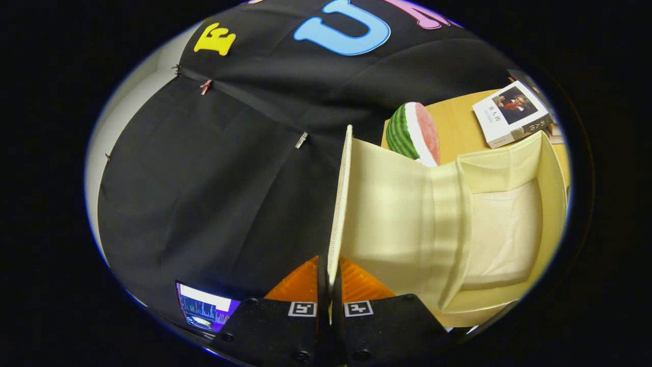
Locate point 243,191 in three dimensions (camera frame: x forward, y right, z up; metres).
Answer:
(0.713, -0.409, -0.010)

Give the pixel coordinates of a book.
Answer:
(512,114)

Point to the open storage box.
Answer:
[552, 204]

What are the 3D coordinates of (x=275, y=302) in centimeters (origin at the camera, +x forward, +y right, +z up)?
(6.5, -2.9, -6.8)

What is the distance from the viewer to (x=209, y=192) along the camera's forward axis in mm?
620

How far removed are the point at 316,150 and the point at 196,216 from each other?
76.0cm

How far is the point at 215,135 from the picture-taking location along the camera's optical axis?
0.65m

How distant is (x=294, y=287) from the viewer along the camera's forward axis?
0.297ft

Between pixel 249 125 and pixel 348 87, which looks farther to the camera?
pixel 249 125

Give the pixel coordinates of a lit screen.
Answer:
(204,308)

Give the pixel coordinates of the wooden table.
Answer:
[458, 127]

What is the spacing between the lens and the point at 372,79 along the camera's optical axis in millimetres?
514

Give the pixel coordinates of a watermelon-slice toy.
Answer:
(413, 133)

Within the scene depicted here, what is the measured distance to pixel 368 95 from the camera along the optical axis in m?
0.59

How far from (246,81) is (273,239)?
3.134 feet

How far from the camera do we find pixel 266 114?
0.79 meters

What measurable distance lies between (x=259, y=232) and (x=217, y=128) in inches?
25.14

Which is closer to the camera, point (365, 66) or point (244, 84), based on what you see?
point (365, 66)

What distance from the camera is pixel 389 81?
498 millimetres

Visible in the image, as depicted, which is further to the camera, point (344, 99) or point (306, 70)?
point (344, 99)

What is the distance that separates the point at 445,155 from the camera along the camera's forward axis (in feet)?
1.34

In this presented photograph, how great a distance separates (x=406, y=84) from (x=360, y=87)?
193 mm
